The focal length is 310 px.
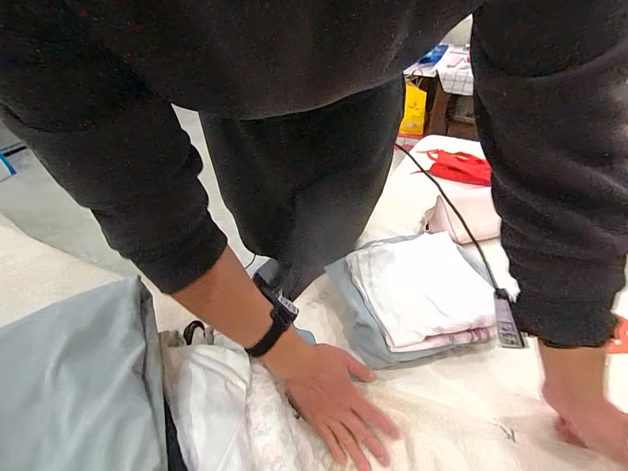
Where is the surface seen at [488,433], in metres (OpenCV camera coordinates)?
(0.247, 0.281, 0.446)

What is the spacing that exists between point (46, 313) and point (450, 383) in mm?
582

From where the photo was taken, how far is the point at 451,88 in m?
1.512

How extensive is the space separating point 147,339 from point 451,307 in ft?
1.579

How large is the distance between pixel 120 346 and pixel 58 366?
56 mm

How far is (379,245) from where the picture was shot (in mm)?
692

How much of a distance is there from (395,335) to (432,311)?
8.6 cm

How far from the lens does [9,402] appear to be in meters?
0.303

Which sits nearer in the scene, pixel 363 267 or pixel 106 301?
pixel 106 301

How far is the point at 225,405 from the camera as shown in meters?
0.380

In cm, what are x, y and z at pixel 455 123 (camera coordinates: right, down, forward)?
(72.8, -57.7, 162.0)

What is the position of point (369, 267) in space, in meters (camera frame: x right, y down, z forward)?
(0.114, 0.065, 0.640)

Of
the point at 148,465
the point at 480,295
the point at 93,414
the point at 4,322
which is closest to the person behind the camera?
the point at 148,465

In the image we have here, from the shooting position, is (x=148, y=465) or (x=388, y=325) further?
(x=388, y=325)

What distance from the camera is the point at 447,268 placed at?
0.646 meters

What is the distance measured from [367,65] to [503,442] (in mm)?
517

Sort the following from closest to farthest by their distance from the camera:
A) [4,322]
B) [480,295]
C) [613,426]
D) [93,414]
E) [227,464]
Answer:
[93,414] < [227,464] < [613,426] < [480,295] < [4,322]

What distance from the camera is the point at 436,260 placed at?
662mm

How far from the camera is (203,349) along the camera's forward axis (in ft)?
1.427

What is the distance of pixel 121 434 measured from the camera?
0.284m

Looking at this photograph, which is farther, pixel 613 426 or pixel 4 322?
pixel 4 322

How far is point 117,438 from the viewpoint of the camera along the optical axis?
0.922 feet

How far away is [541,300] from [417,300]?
241 millimetres
